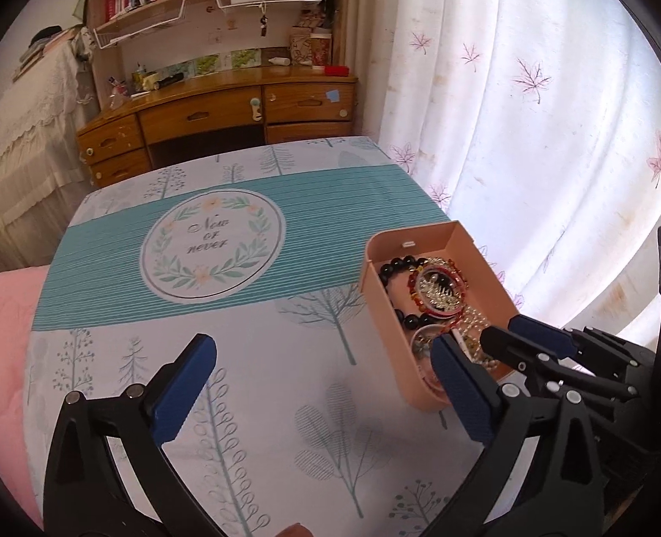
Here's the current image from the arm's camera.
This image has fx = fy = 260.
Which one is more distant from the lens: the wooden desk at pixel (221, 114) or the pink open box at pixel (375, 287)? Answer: The wooden desk
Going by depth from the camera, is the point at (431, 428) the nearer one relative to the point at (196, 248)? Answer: Yes
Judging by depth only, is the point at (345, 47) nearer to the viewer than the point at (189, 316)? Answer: No
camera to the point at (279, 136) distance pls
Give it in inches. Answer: 35 inches
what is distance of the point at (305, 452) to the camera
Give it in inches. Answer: 7 inches
